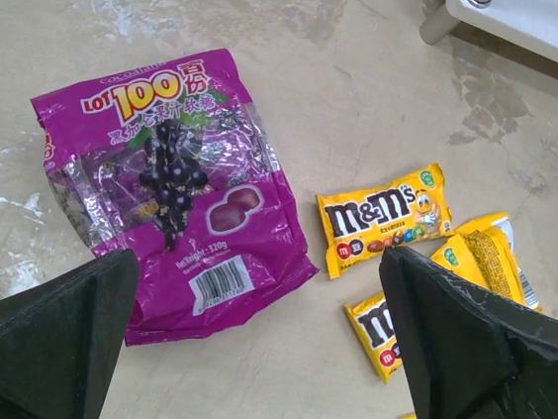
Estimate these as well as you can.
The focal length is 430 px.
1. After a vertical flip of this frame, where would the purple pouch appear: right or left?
left
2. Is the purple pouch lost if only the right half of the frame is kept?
yes
